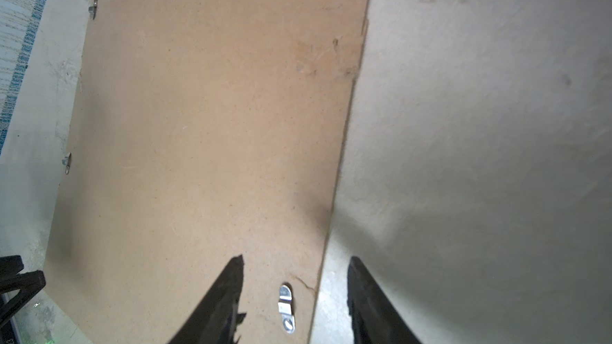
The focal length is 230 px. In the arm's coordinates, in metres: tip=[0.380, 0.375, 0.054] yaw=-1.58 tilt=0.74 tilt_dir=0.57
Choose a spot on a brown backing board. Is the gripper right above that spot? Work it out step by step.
Brown backing board: pixel (225, 33)
Where the gripper would land: (321, 249)
Offset right in the picture: about -0.067 m
Offset up in the picture: about 0.130 m
Picture right, in the arm's axes = (cos(yaw), sin(yaw)) = (cos(-1.58), sin(-1.58)) = (-0.009, -1.000)
Picture up, in the arm's axes = (-sin(yaw), cos(yaw)) = (1.000, -0.009)
Move = offset right * picture right + offset up * picture up = -0.067 * (-0.009, -1.000) + 0.130 * (1.000, -0.009) = (0.131, 0.066) m
New position = tip + move = (0.380, 0.375) + (0.131, 0.066) = (0.511, 0.441) m
Distance to move = sqrt(0.131^2 + 0.066^2) = 0.147 m
Lined up (within 0.02 m)? 0.147 >= 0.02, so no
